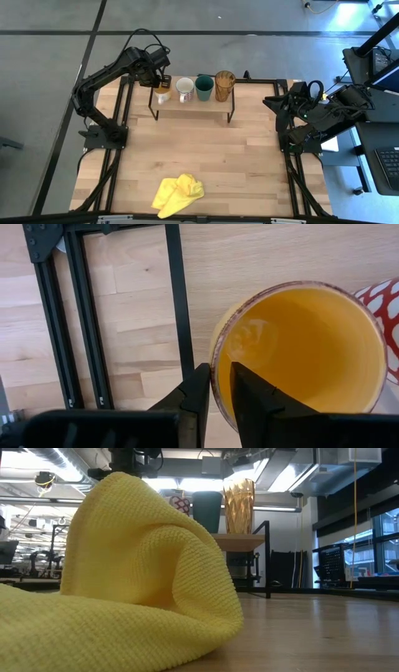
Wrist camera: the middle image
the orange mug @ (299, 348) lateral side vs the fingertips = right
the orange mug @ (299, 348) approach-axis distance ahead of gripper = 3.9cm
